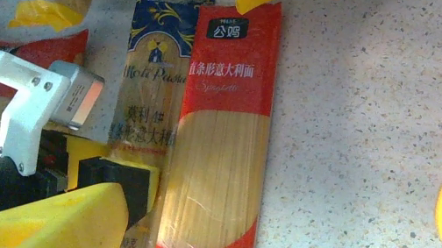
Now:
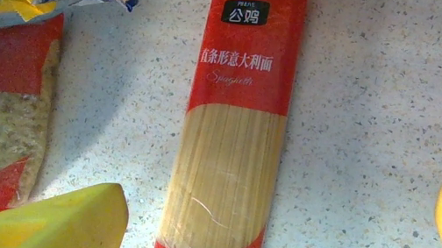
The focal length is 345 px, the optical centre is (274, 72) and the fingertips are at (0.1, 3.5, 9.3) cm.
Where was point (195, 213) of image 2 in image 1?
[191, 211]
